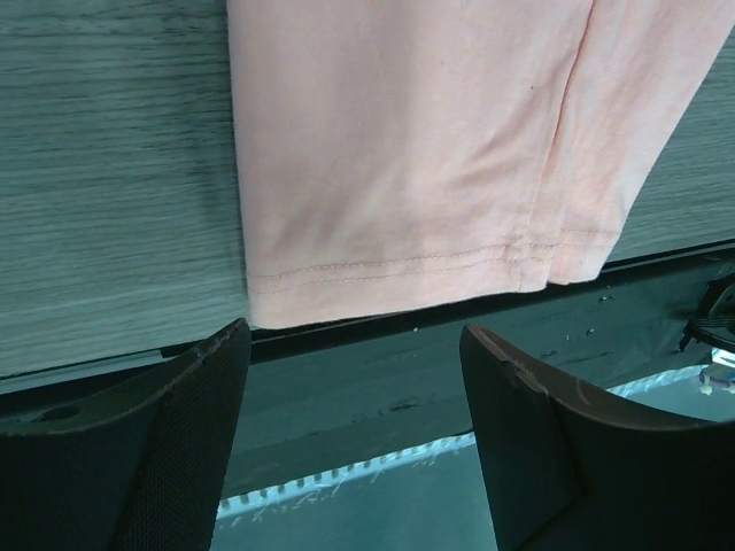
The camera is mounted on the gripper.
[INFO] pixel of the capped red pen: not in frame
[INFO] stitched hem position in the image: (389, 271)
